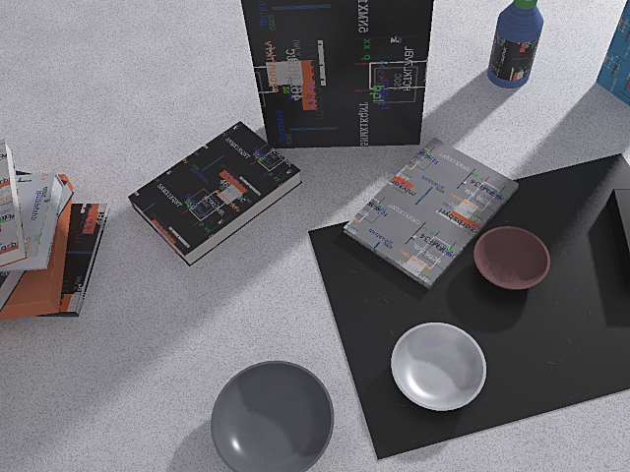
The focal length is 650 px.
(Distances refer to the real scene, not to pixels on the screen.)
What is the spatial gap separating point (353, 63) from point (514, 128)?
0.262 metres

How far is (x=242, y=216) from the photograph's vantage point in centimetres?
80.7

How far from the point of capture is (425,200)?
2.654 ft

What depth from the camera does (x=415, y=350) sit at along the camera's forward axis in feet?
2.301

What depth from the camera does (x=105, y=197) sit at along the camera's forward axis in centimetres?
86.2

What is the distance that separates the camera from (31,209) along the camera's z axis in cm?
73.9

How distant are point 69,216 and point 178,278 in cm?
17.5

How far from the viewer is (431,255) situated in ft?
2.504

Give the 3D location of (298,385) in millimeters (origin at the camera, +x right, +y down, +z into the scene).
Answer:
(-17, 159, 684)

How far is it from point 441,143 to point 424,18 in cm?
19.8

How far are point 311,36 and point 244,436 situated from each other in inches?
17.37

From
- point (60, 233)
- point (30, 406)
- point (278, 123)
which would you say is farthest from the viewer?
point (278, 123)

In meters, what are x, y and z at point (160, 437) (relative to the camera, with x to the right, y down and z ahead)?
(-0.161, 0.210, 0.675)

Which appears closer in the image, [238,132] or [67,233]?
[67,233]

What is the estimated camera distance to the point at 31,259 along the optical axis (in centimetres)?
71.0

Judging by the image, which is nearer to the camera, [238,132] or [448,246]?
[448,246]

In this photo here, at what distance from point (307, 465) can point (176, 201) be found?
36.9 centimetres

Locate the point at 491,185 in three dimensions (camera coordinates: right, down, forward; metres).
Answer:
(0.223, -0.064, 0.815)

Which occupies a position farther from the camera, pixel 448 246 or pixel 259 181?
pixel 259 181

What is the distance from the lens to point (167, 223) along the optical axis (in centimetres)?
79.8

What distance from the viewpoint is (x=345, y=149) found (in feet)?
2.886

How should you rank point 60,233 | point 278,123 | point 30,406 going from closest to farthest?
point 30,406
point 60,233
point 278,123

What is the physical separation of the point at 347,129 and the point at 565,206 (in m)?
0.291
